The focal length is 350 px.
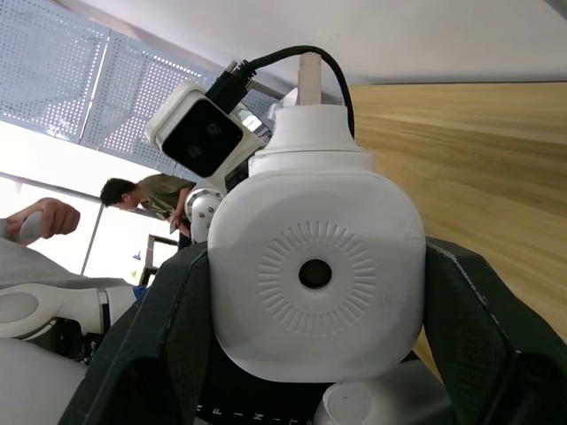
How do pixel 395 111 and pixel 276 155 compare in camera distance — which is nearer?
pixel 276 155

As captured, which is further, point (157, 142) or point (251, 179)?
point (157, 142)

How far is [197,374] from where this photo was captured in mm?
75

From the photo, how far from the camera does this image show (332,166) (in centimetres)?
8.9

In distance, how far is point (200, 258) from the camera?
8.5cm

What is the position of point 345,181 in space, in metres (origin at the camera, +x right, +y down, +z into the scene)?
(0.015, -0.008, 0.083)

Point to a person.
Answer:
[142,190]

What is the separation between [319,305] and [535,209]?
0.325m

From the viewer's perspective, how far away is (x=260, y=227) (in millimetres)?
84

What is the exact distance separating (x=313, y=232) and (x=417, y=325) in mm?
37

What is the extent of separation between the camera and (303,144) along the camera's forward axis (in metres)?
0.092

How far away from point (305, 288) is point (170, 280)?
0.033 meters

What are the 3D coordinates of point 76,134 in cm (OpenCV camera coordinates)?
(-81.3, -31.8, 132.5)

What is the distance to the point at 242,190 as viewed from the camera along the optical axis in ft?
0.282

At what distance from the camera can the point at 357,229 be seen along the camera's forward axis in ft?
0.277

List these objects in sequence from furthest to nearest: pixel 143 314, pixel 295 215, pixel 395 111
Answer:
1. pixel 395 111
2. pixel 295 215
3. pixel 143 314

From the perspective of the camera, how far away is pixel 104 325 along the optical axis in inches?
13.26
